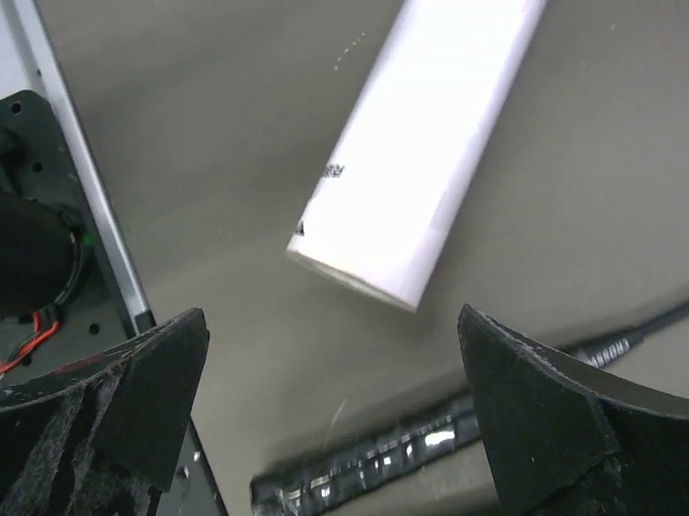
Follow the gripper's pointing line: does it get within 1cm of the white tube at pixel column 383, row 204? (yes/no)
No
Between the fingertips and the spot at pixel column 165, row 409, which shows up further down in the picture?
The spot at pixel column 165, row 409
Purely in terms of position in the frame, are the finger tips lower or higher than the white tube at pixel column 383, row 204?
Lower
